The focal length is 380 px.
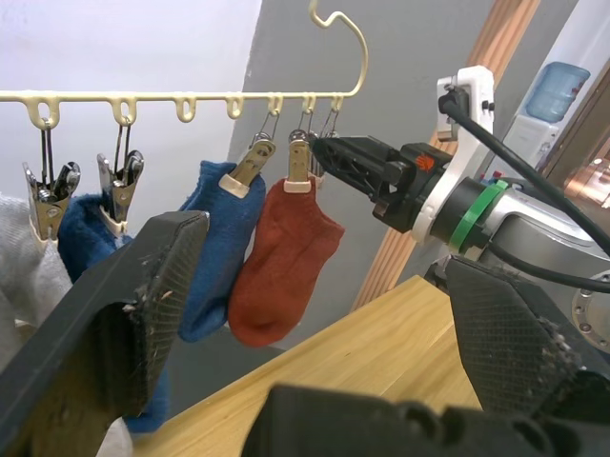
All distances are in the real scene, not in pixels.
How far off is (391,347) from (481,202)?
29.4cm

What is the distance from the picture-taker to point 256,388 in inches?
15.54

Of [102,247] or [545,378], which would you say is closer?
[545,378]

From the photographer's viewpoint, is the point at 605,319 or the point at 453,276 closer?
the point at 453,276

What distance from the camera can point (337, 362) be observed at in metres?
0.44

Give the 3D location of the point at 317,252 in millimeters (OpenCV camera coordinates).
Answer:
(12, 20, 311)

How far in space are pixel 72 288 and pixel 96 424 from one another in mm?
24

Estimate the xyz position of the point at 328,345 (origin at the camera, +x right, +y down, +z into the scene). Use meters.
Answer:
(0.031, 0.144, 0.463)

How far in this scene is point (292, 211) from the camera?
0.29m

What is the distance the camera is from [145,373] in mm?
68

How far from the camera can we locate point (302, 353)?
0.45m

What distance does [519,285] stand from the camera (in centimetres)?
8.0

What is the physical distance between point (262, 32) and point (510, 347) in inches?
36.90

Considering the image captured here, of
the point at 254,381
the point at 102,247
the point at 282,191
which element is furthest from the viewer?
the point at 254,381

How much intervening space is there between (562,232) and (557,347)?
168 millimetres

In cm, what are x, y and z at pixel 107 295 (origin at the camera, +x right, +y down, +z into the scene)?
(-3.3, 1.1, 6.2)

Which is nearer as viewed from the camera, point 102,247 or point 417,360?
point 102,247

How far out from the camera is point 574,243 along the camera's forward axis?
20.0cm

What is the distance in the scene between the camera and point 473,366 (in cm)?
8.9

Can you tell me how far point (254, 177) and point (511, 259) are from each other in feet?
0.55

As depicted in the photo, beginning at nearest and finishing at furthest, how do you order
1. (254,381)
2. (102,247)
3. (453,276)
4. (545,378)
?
(545,378) → (453,276) → (102,247) → (254,381)

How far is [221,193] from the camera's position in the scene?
0.25m

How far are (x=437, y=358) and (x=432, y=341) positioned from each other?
2.8cm
